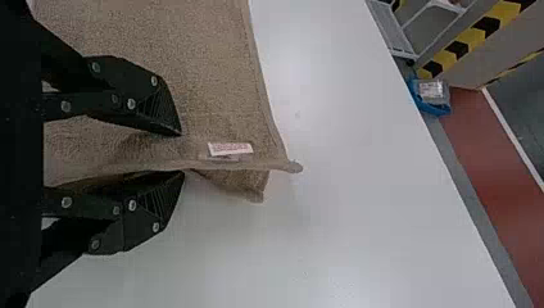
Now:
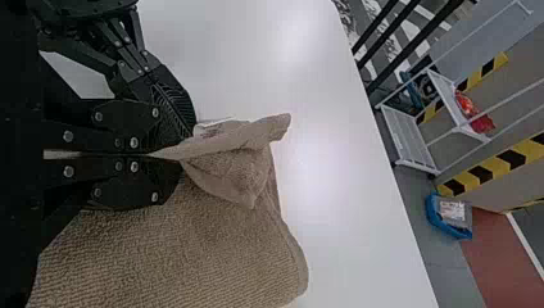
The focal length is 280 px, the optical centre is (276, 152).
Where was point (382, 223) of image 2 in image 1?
[355, 34]
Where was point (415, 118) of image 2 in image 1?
[390, 5]
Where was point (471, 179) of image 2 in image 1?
[448, 56]
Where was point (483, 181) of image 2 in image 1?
[459, 57]
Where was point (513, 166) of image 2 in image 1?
[488, 33]
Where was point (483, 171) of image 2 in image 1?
[459, 45]
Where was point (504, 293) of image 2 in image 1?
[478, 156]
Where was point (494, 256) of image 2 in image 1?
[470, 127]
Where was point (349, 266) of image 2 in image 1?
[328, 62]
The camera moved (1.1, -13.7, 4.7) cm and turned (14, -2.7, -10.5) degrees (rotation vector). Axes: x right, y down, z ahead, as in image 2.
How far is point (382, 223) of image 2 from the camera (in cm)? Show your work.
Match in image 1: (355, 34)
Lens distortion: small
Without the rotation = (355, 34) rotated by (-14, 2.7, 10.5) degrees = (377, 123)
Disparity in y = 123 - 223 = -100 px
Pixels from centre = 123 - 152 = -29 px
Depth = (focal length * move down - pixels from centre * move ahead) / disparity = (280 * (-13.7) - (-29) * 4.7) / (-100) = (-3836 - (-136.3)) / (-100) = -3699.7 / (-100) = 37.0 cm
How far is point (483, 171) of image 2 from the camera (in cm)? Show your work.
Match in image 1: (459, 45)
Lens distortion: small
Without the rotation = (459, 45) rotated by (-14, 2.7, 10.5) degrees = (479, 150)
Disparity in y = 150 - 171 = -21 px
Pixels from centre = 150 - 152 = -2 px
Depth = (focal length * move down - pixels from centre * move ahead) / disparity = (280 * (-13.7) - (-2) * 4.7) / (-21) = (-3836 - (-9.4)) / (-21) = -3826.6 / (-21) = 182.2 cm
